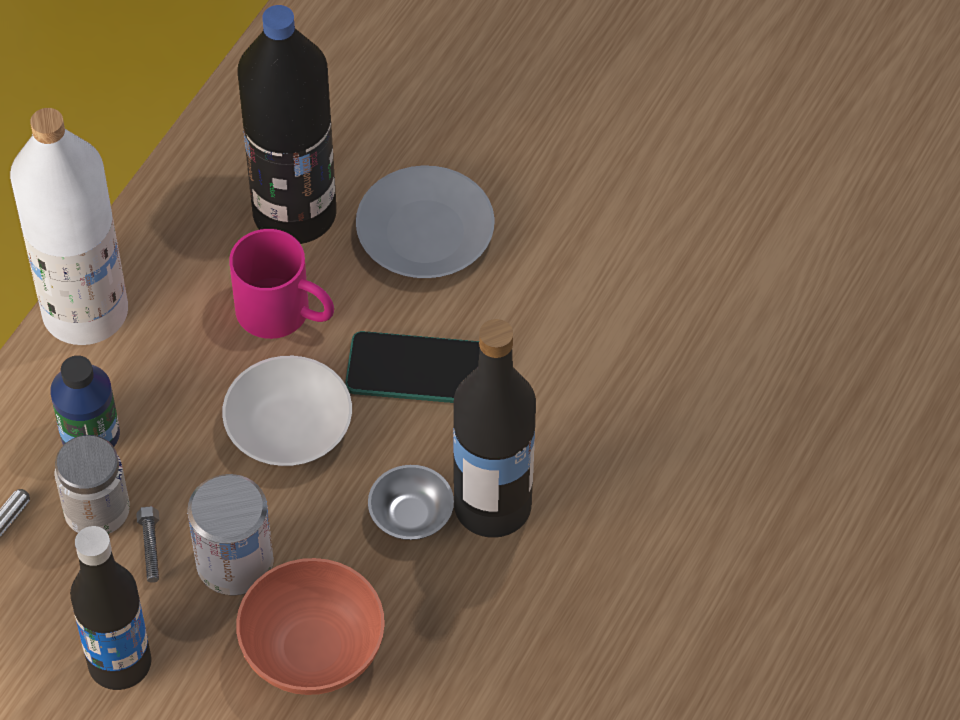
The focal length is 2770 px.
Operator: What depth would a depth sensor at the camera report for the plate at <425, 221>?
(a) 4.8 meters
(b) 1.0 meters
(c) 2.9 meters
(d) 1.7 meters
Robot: (c) 2.9 meters
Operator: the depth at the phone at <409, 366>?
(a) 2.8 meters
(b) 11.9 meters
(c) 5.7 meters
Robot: (a) 2.8 meters
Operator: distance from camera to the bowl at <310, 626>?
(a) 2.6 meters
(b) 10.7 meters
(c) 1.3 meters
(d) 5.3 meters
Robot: (a) 2.6 meters
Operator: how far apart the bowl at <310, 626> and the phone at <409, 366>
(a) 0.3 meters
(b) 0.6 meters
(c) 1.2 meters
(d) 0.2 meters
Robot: (a) 0.3 meters
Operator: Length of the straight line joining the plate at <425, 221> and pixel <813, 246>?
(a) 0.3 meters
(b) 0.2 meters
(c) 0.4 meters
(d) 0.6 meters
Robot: (c) 0.4 meters
